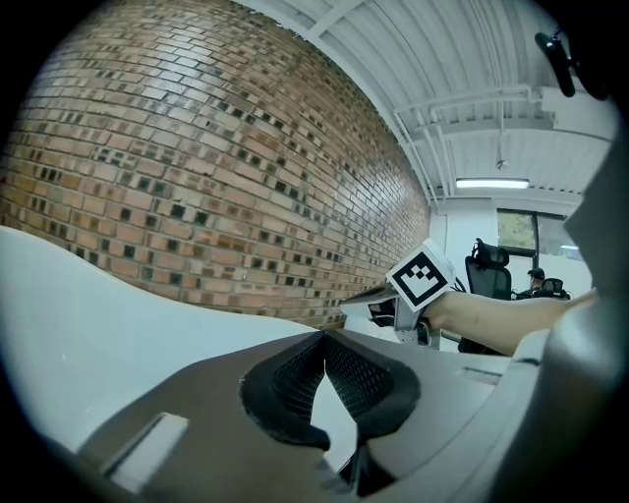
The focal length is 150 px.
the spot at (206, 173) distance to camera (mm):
438
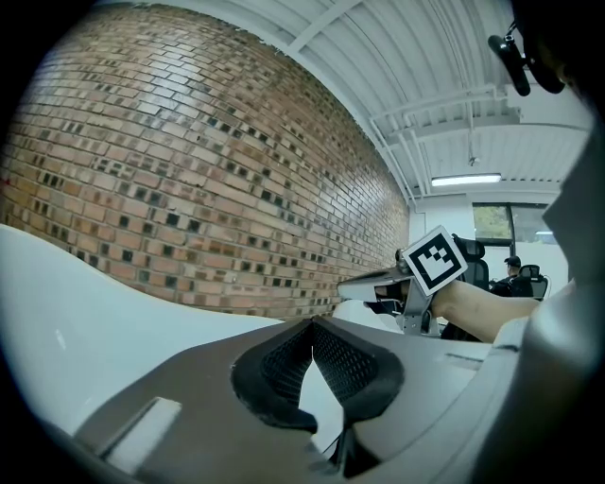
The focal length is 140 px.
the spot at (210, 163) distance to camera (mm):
501
